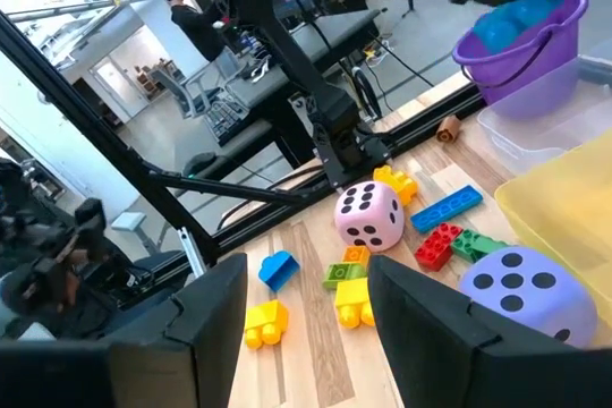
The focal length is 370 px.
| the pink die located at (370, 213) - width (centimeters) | 10.3 |
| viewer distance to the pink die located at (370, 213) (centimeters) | 50.9 |
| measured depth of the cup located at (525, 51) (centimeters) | 48.3 |
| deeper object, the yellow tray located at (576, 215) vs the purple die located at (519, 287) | yellow tray |
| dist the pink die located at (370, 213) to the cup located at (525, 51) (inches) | 11.6 |
